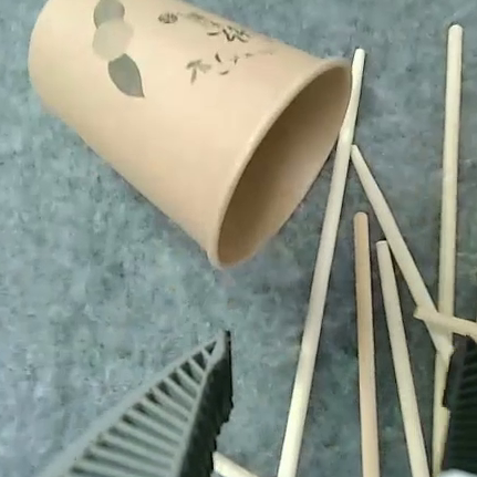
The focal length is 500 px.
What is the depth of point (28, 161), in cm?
18.6
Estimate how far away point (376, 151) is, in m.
0.191
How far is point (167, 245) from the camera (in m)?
0.184
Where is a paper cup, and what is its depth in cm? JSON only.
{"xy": [190, 121], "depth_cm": 12.3}
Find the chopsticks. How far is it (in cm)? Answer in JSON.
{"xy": [318, 322], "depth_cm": 17.7}
